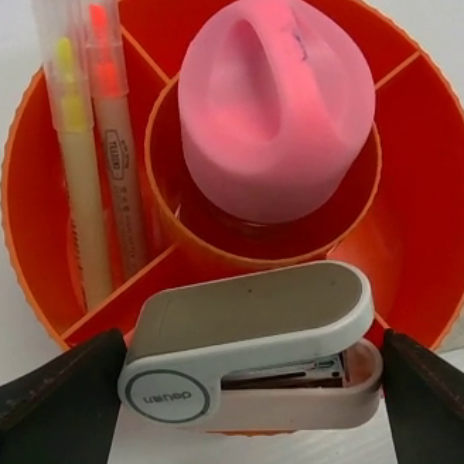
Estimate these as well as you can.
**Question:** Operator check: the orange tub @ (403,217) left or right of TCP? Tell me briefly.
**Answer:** The orange tub @ (403,217) is positioned to the gripper's right.

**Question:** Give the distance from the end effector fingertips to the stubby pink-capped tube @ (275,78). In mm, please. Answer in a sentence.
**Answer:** Right now, the stubby pink-capped tube @ (275,78) is 71 mm from the gripper tips.

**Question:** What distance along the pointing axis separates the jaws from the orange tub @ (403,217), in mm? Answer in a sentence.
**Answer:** Ignoring sideways offset, the orange tub @ (403,217) is ahead of the fingertips along the approach axis by 80 mm.

